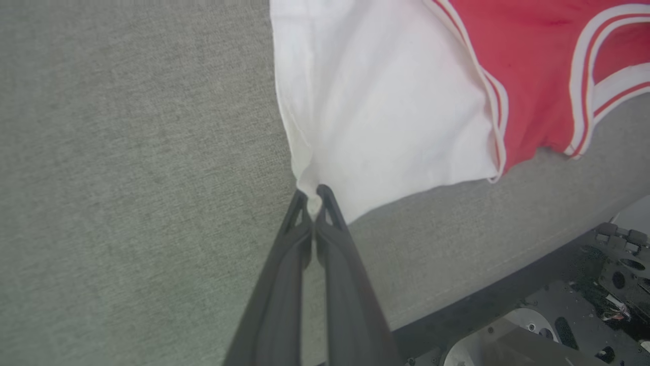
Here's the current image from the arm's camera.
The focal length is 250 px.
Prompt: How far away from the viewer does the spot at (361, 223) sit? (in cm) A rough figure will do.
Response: 14 centimetres

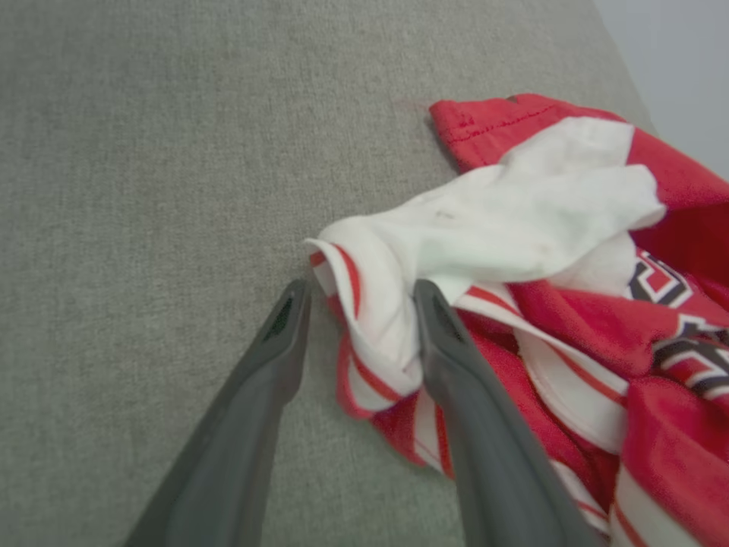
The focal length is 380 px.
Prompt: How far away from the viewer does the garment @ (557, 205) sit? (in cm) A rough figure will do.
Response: 11 centimetres

